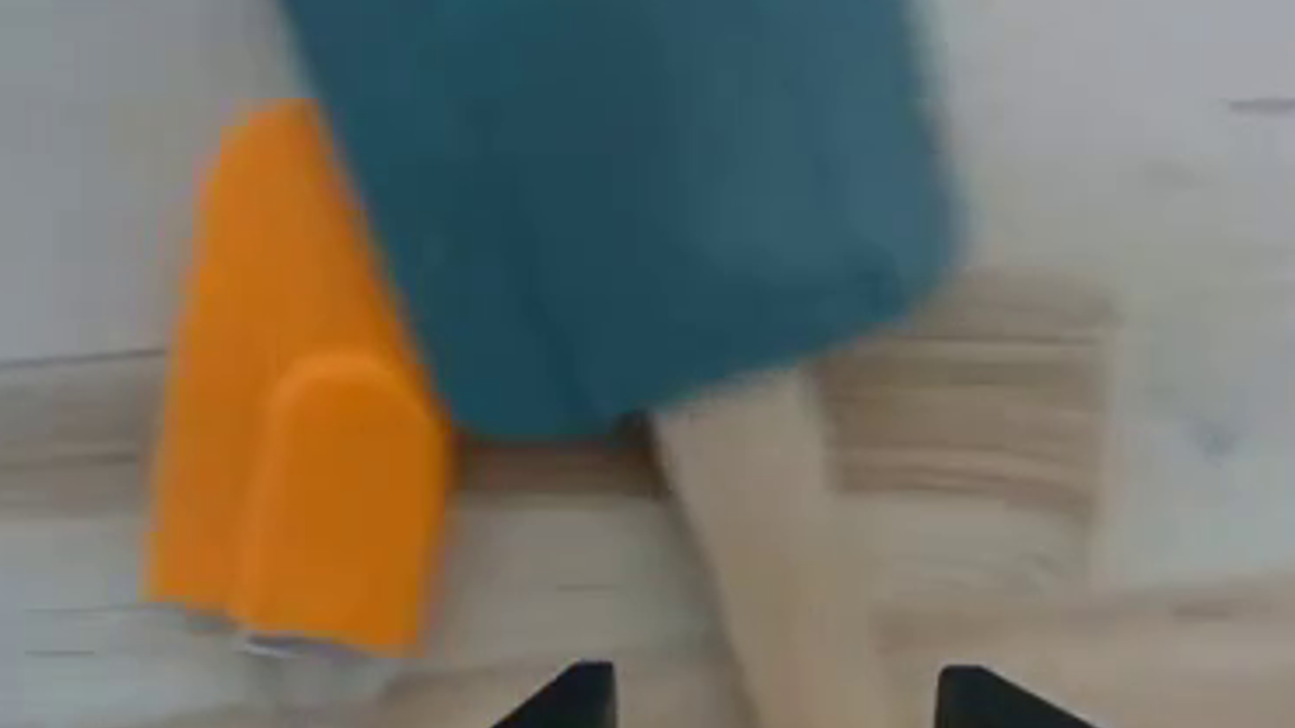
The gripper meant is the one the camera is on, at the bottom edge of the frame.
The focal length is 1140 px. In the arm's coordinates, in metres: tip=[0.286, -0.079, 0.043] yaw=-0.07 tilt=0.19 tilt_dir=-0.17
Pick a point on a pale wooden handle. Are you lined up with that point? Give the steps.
Pale wooden handle: pixel (817, 715)
Going straight down, the gripper lands at: (712, 577)
Offset right in the image ≈ 0.014 m
Offset up in the image ≈ -0.021 m
Image right, in the arm's axes = (cos(yaw), sin(yaw)) = (cos(-0.07), sin(-0.07)) = (0.998, -0.070)
Image up, in the arm's axes = (-sin(yaw), cos(yaw)) = (0.070, 0.998)
Move = offset right · image right + offset up · image up = 0.014 · (0.998, -0.070) + (-0.021) · (0.070, 0.998) = (0.013, -0.022) m
New position = tip + move = (0.286, -0.079) + (0.013, -0.022) = (0.299, -0.101) m
Distance to move = √(0.013² + (-0.022)²) = 0.026 m
Lined up (within 0.02 m)? 0.026 ≥ 0.02, so no
